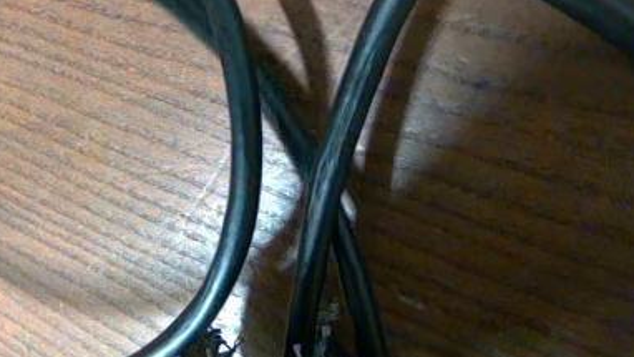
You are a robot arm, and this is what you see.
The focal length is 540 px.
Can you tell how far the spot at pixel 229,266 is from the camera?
9.0 cm
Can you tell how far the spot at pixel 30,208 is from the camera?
11.7 cm
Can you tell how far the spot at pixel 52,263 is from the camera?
11.8 cm
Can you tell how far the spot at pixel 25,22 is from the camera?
10.8 cm
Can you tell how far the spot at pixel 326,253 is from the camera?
8.8 cm
